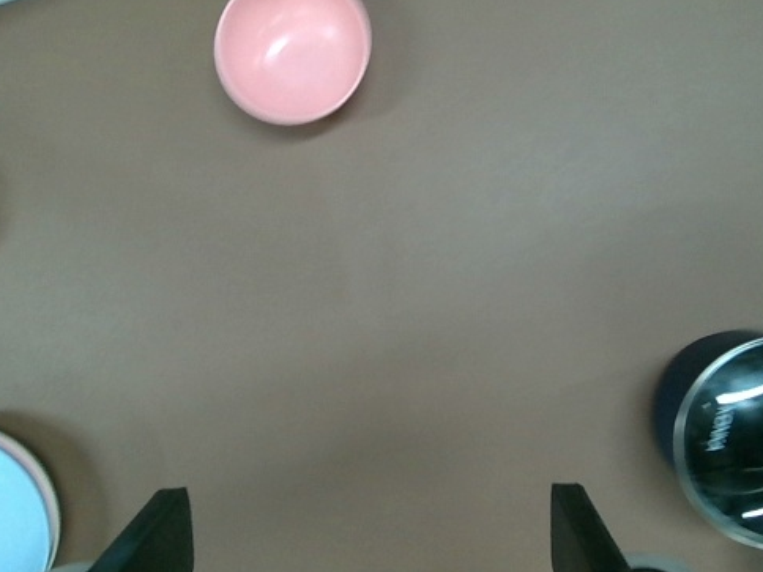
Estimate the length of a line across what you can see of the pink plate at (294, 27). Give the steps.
Physical size: about 13.8 cm
Opposite edges: (215, 44), (369, 44)
Size in the image = 369 - 215 = 154 px
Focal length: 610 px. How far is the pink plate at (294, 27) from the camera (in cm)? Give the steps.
Distance from the camera = focal length * physical size / size in the image = 610 * 13.8 / 154 = 54.7 cm
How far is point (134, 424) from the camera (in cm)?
60.6
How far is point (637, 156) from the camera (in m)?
0.566
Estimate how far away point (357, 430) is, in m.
0.592
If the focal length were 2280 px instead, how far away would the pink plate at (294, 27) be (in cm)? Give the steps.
Distance from the camera = focal length * physical size / size in the image = 2280 * 13.8 / 154 = 204.3 cm
